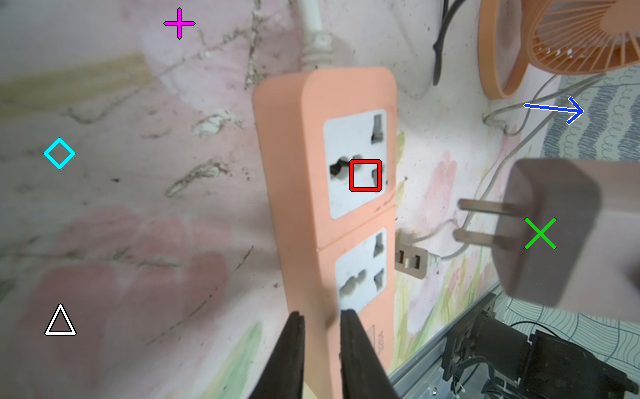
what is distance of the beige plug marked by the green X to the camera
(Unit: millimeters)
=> 67 millimeters.
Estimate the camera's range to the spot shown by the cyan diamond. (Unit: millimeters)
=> It's about 61 millimeters away.
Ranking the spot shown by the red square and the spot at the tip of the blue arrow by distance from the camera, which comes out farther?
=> Farther: the spot at the tip of the blue arrow
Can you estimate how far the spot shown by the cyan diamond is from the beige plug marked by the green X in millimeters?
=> Around 131 millimeters, point to point.
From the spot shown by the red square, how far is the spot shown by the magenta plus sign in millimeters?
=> My estimate is 77 millimeters.
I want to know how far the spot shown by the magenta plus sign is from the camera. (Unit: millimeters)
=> The spot shown by the magenta plus sign sits about 70 millimeters away.
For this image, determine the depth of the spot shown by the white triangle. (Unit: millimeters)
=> Somewhere near 70 millimeters.
